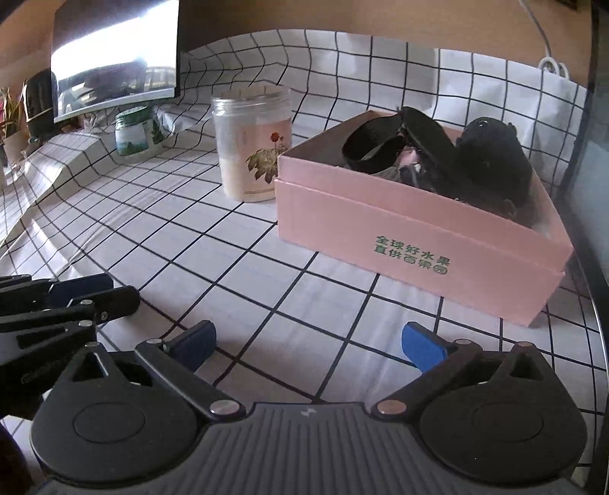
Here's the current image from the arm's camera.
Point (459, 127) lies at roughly 28.7 centimeters from the camera.
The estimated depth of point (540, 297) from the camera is 12.5 centimeters.
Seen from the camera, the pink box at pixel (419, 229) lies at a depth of 14.7 centimeters.
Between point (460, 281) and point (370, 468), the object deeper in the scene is point (460, 281).
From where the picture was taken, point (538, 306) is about 12.9 centimeters away.
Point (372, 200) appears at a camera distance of 15.2 centimeters.
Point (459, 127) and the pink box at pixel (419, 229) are 23.4 centimeters apart.
